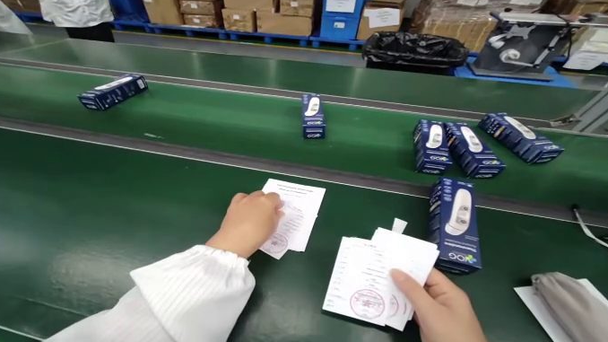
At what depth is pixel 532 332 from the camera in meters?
0.343

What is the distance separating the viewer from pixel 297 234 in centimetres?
41.5

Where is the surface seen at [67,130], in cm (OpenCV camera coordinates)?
(-50.6, -11.5, 59.1)

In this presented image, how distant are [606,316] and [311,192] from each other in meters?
0.380

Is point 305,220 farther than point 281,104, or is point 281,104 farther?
point 281,104

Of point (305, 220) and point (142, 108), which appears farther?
point (142, 108)

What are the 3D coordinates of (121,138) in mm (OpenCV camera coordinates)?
(-364, -85, 554)

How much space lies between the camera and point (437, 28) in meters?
2.868

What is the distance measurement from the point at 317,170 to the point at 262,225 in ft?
0.650

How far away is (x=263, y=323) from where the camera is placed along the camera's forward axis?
338 millimetres

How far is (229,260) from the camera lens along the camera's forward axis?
28.8cm

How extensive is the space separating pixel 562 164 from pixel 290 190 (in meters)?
0.590

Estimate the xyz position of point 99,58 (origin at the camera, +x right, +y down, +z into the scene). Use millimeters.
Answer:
(-1307, -948, 1726)

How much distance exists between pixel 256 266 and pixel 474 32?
142.01 inches

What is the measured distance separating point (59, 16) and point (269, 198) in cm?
204.4

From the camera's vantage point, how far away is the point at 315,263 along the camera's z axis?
390 mm

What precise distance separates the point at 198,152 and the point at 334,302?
400 mm

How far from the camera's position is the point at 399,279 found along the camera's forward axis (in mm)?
314

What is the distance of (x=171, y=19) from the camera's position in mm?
3320

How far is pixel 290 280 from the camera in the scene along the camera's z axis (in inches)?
14.79
